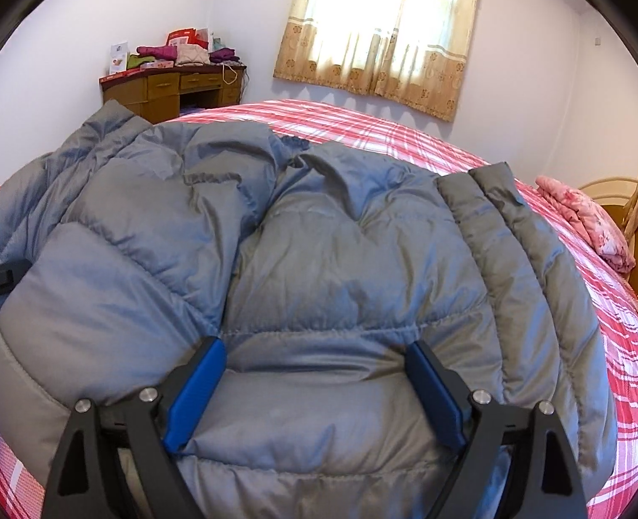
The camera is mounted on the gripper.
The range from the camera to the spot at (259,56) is 176.9cm.
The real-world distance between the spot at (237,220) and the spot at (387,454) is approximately 12.2cm.
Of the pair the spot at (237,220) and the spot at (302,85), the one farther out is the spot at (302,85).
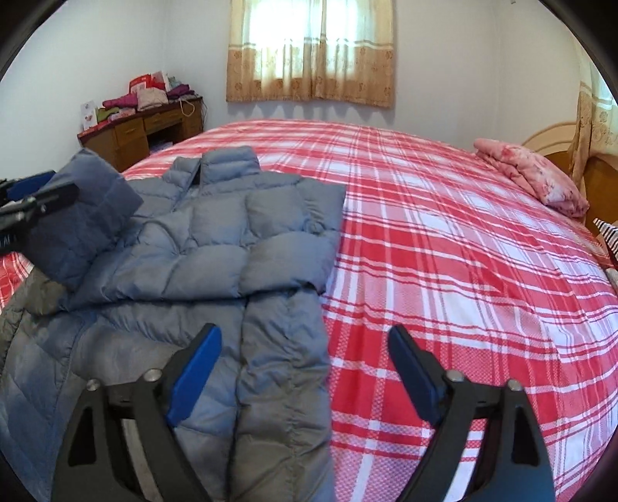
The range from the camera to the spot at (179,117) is 167.1cm.
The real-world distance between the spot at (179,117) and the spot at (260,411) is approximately 239.2cm.
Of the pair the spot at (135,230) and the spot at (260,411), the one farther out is the spot at (135,230).
